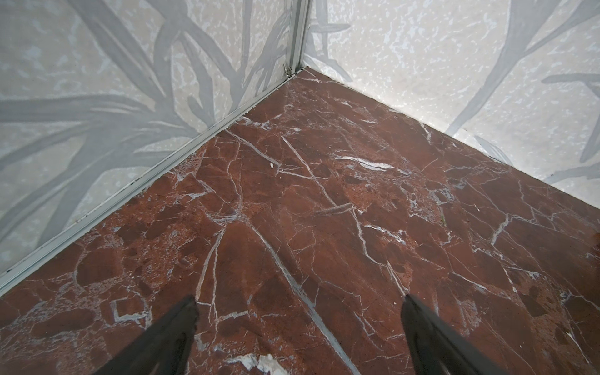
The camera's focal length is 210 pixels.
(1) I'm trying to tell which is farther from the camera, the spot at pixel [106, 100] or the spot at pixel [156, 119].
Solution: That's the spot at pixel [156, 119].
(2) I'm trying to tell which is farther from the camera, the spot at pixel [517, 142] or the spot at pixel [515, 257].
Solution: That's the spot at pixel [517, 142].
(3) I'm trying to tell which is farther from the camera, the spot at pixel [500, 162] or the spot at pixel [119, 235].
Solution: That's the spot at pixel [500, 162].
